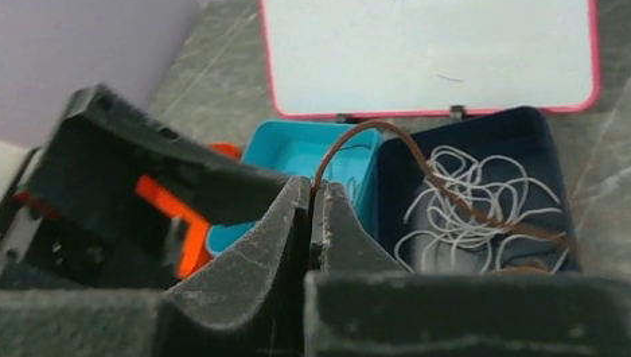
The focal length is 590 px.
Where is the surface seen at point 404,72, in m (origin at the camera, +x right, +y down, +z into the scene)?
(0.104, -0.124, 0.668)

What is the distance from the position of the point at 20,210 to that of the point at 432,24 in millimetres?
494

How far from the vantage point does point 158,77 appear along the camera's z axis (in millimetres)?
1039

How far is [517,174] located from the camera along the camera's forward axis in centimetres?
60.6

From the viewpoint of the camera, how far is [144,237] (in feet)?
0.973

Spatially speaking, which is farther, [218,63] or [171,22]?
[171,22]

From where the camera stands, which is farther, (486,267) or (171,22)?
(171,22)

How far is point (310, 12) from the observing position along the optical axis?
2.349ft

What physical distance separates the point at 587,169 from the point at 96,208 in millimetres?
484

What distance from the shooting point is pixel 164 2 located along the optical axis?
3.376 ft

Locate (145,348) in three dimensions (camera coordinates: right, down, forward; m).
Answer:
(-0.009, 0.009, 0.033)

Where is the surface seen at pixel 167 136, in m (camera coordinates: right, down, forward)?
(-0.071, -0.021, 0.285)

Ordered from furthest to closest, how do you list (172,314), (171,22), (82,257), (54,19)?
1. (171,22)
2. (54,19)
3. (82,257)
4. (172,314)

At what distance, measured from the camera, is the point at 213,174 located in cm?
28.3

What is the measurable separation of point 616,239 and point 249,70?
1.910 ft

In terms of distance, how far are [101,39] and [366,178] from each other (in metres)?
0.553

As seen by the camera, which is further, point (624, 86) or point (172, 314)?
point (624, 86)

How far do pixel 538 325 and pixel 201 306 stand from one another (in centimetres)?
2.1

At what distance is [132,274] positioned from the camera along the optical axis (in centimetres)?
27.8

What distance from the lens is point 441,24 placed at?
2.061 ft

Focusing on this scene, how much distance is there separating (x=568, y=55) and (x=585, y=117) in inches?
3.03

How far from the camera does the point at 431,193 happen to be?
649 millimetres

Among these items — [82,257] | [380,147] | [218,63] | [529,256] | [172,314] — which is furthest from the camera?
[218,63]
